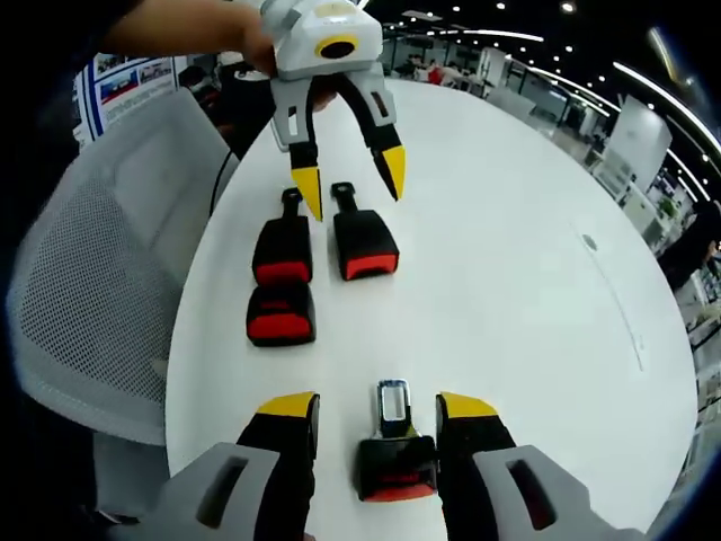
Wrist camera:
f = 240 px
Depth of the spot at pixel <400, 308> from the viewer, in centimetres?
20.8 centimetres
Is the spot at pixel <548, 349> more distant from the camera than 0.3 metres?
Nope
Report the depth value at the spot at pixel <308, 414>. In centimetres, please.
8.1 centimetres
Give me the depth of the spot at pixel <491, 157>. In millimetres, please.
445 millimetres
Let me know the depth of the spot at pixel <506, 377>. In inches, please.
6.8 inches
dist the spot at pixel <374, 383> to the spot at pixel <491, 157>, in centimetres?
53.3 centimetres
